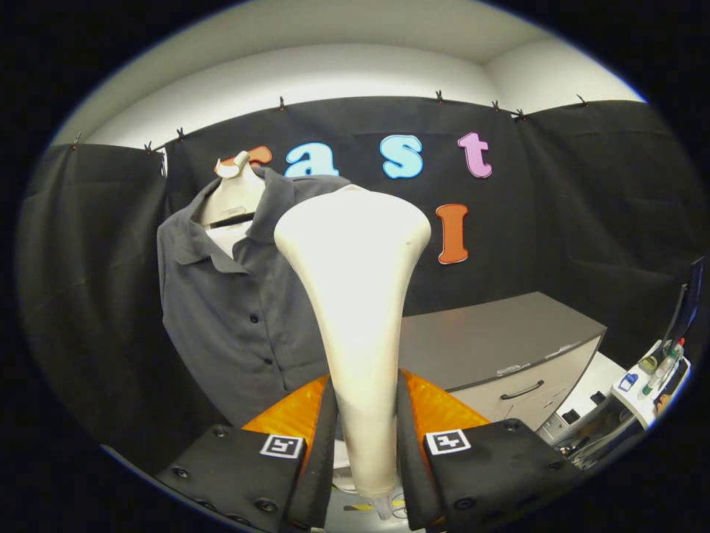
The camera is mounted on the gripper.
**Question:** Compute the depth of the mannequin form at (x=234, y=195) in camera coordinates. (in m)
**Answer:** 0.397 m

**Question:** What's the distance from my viewpoint to the garment steamer at (x=359, y=312) in m?
**Answer:** 0.114 m

**Question:** State how much farther from the camera the spot at pixel (x=468, y=123) is than the spot at pixel (x=478, y=314). (in m)
**Answer:** 0.470 m

**Question:** How far away from the viewer does the spot at pixel (x=385, y=129) sit in m?
**Answer:** 1.045 m

**Question:** Depth reading at the spot at pixel (x=527, y=278) in m?
**Answer:** 1.273 m

**Question:** Tell me the distance from the camera to the spot at pixel (x=307, y=139). (in m)
**Answer:** 1.016 m

**Question:** Can you estimate how far the garment steamer at (x=359, y=312) is from the mannequin form at (x=234, y=195) in m?
**Answer:** 0.406 m

